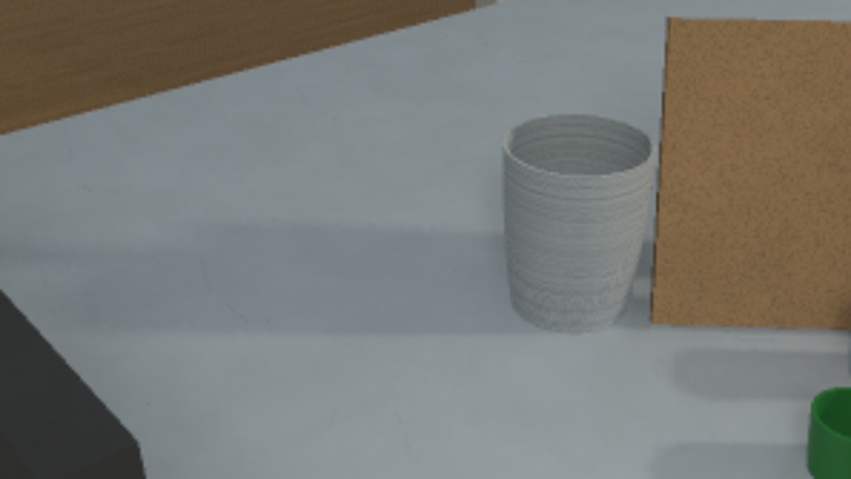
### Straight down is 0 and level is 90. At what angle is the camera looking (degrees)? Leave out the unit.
60

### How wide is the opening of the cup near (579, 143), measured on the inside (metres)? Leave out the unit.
0.091

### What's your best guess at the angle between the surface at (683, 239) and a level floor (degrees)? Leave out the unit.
72

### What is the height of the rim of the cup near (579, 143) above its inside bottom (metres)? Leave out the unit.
0.108

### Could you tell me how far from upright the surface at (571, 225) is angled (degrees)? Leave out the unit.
2

